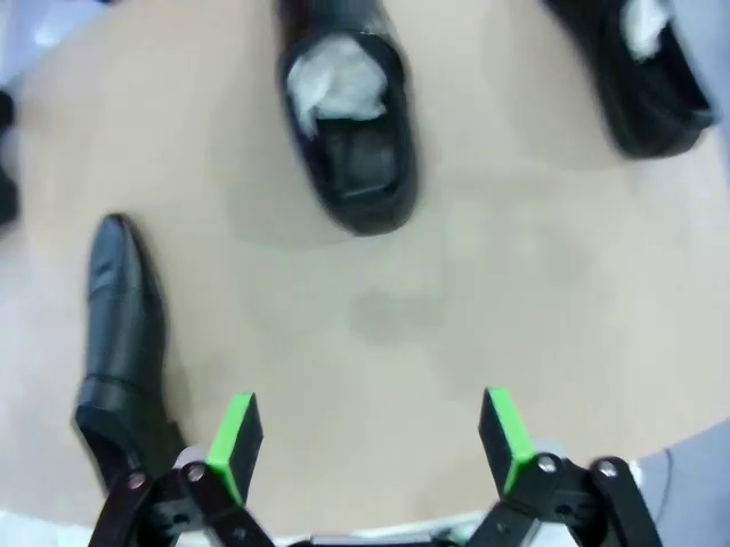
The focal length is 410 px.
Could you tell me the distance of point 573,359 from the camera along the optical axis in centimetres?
31.6

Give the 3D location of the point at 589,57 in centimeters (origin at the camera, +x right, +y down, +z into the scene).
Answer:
(19.0, -19.0, 27.7)

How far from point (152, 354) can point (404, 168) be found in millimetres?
264

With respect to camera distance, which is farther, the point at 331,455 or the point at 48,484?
the point at 48,484

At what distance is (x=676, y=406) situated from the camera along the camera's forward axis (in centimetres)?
30.7

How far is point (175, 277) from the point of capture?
346mm

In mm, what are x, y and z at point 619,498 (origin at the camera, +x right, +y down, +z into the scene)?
(62, 52, 76)

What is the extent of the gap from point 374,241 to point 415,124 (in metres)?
0.099

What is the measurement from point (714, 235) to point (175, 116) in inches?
20.29

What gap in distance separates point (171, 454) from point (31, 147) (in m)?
0.382

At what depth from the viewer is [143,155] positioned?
0.338 m

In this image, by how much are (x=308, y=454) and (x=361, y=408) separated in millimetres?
69

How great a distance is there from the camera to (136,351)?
1.033 ft

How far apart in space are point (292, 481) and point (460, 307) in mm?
224

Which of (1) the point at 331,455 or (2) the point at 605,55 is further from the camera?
(1) the point at 331,455

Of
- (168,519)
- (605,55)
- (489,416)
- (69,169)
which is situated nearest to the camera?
(168,519)

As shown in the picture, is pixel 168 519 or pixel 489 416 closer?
pixel 168 519

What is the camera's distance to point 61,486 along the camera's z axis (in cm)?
39.9

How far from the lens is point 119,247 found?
31.5 cm

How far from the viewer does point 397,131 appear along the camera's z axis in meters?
0.237

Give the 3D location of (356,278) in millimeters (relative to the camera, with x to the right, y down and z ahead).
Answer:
(-6, -3, 329)

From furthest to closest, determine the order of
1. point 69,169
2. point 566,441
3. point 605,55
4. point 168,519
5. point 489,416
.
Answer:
point 69,169 → point 566,441 → point 605,55 → point 489,416 → point 168,519

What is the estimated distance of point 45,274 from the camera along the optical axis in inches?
14.38
